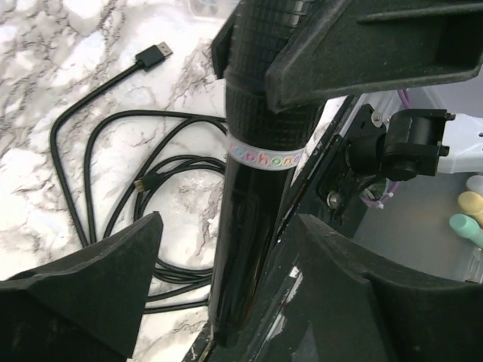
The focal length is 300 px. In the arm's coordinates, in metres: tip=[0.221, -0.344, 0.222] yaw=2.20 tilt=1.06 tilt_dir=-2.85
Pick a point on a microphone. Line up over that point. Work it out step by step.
Microphone: at (269, 141)
Spot straight below the gripper: (230, 221)
Offset right in the picture ≈ -0.002 m
Offset up in the picture ≈ 0.034 m
Picture right, in the arm's axes = (cos(yaw), sin(yaw)) = (cos(2.20), sin(2.20)) = (-0.589, 0.808)
Picture up, in the arm's axes = (-sin(yaw), cos(yaw)) = (-0.808, -0.589)
Move = offset right * picture right + offset up * picture up = -0.002 * (-0.589, 0.808) + 0.034 * (-0.808, -0.589) = (-0.026, -0.022) m
New position = tip + move = (0.221, -0.344) + (-0.026, -0.022) = (0.195, -0.366) m
Length of the move = sqrt((-0.026)^2 + (-0.022)^2) = 0.034 m
Lined up to begin with (within 0.02 m)? 0.034 >= 0.02, so no
